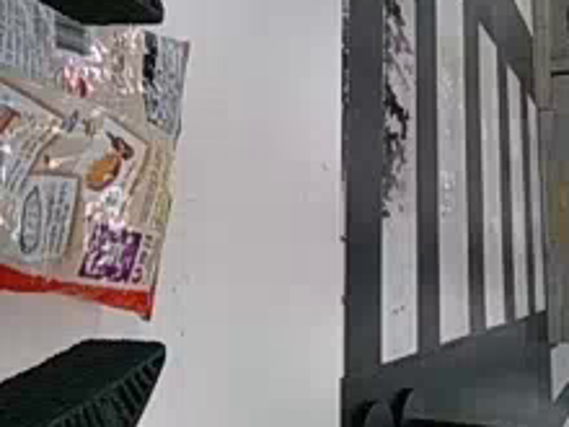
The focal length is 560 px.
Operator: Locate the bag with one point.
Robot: column 47, row 182
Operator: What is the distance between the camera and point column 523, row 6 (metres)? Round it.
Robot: 5.5 m
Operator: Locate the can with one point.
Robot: No can in view, so I can't say.
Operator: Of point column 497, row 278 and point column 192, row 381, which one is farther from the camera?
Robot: point column 497, row 278
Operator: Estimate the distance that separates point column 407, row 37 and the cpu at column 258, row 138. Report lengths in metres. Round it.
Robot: I can't find the cpu in this picture.
